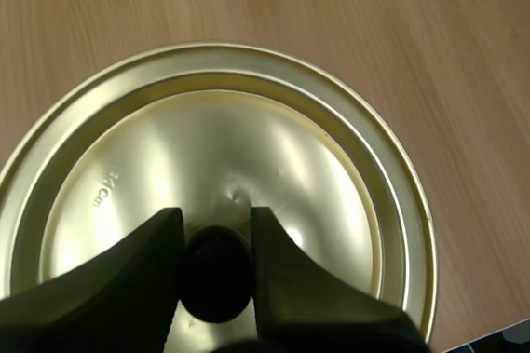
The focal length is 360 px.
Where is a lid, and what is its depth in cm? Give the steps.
Pixel: (213, 129)
Edge pixels: (5, 167), (425, 198)
Span in pixels = √((425 − 5)² + (198 − 167)²) = 421 px
Actual span ≈ 16.8 cm
Distance from the camera = focal length × actual span / span in pixels = 360 × 16.8 / 421 = 14.4 cm
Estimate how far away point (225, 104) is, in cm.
16.1
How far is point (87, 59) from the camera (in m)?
0.33
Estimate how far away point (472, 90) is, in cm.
39.8
